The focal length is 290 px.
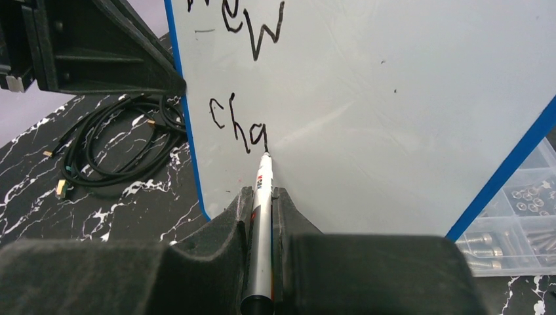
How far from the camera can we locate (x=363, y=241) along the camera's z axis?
0.034 metres

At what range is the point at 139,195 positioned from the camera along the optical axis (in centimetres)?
37.3

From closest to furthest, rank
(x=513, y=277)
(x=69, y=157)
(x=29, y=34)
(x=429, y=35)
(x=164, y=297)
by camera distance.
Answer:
(x=164, y=297), (x=429, y=35), (x=29, y=34), (x=513, y=277), (x=69, y=157)

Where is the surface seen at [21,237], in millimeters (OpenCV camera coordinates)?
(-326, 98, 358)

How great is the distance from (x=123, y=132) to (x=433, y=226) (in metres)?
0.437

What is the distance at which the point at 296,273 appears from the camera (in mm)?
32

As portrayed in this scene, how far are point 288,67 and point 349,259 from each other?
0.459ft

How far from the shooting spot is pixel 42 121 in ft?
1.539

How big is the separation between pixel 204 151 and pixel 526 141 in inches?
8.24

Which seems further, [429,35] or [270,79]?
[270,79]

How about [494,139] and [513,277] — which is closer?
[494,139]

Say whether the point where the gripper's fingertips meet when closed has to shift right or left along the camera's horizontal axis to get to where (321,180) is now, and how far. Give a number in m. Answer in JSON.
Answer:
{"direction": "right", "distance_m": 0.036}

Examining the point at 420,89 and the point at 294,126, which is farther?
the point at 294,126

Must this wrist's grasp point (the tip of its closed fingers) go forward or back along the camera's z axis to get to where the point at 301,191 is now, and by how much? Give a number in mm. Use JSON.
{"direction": "forward", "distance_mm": 52}

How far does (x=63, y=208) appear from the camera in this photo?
0.374m

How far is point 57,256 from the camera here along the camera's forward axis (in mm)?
32

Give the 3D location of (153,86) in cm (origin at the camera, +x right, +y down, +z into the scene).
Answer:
(-8.9, -5.2, 20.2)

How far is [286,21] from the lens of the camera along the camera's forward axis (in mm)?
145

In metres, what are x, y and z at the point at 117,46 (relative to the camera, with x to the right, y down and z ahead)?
(-0.102, -0.072, 0.177)

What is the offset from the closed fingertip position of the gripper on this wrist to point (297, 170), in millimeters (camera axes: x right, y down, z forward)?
(21, -10, 43)

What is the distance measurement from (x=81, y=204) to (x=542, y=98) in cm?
45.8

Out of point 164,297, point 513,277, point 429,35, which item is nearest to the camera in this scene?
point 164,297

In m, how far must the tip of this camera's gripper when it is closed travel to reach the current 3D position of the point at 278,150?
0.051

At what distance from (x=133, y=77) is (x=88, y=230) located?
10.13 inches

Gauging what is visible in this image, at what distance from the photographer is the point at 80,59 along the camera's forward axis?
0.167 m

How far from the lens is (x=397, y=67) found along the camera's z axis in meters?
0.128

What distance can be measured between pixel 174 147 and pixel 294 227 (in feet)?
1.174
